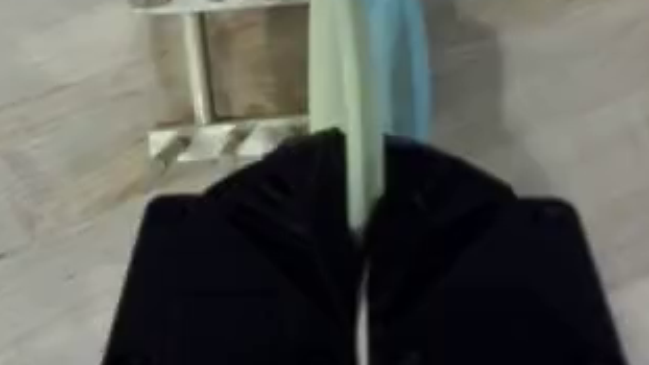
> How far does the rack at 224,71 lie from the point of view of this shot?
360 mm
> How far does the surface at 276,126 lie from the point of view of this shot?
353 mm
> How far does the surface at 614,197 lie from the point of view of this shot?
382 mm
> How far does the surface at 581,165 lie from the point of view of this shot?
378 mm
> How far does the surface at 220,132 lie from the point of view of this shot?
351 mm
> How far does the surface at 140,138 lie from the point of view of this shot?
367 mm
> From the camera's point of view, is the surface at 595,234 more than 200 mm away? Answer yes or no.
yes
